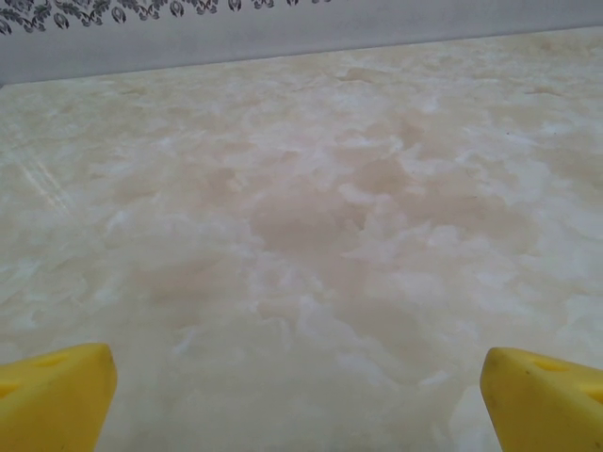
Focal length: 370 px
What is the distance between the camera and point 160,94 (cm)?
34.5 cm.
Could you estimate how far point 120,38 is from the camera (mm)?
379 mm.
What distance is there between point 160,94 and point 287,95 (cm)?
12.1 cm.
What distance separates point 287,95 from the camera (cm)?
32.7 cm.
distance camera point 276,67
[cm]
36.5 cm.
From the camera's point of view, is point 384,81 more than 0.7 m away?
No.
